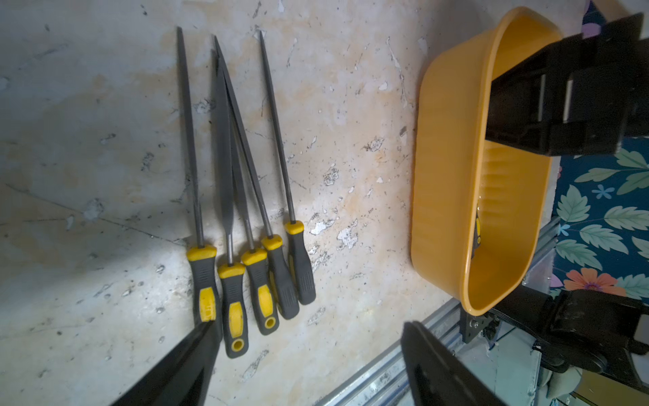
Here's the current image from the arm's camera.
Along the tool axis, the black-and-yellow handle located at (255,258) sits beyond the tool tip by 2.3 in.
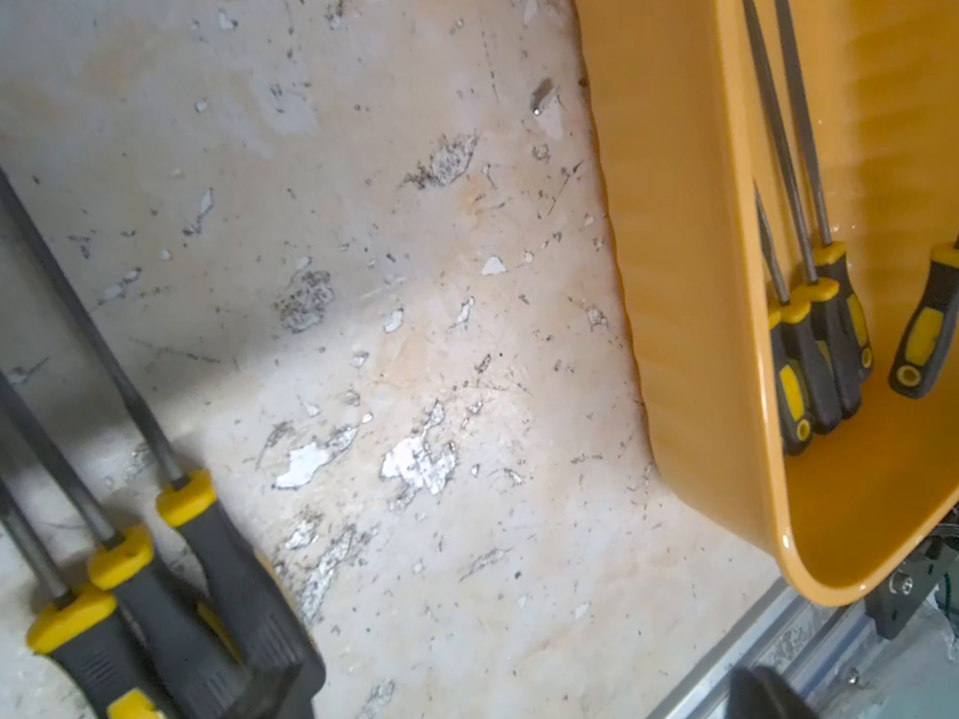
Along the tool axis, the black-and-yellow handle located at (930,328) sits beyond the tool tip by 6.4 in.
